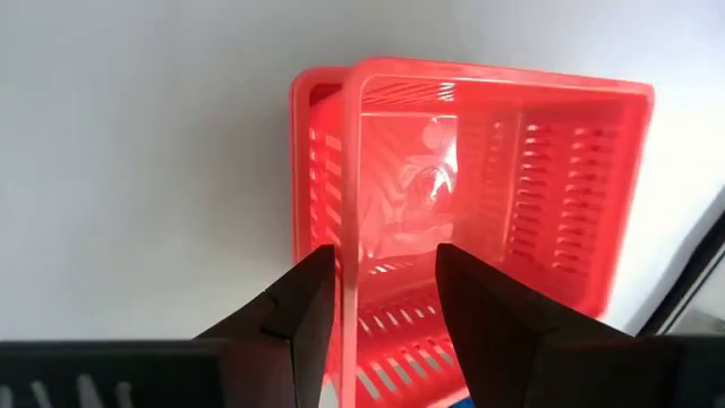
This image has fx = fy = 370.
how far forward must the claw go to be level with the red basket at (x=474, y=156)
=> 10.8 centimetres more.
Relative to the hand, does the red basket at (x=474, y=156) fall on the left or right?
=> Right for the red basket at (x=474, y=156).
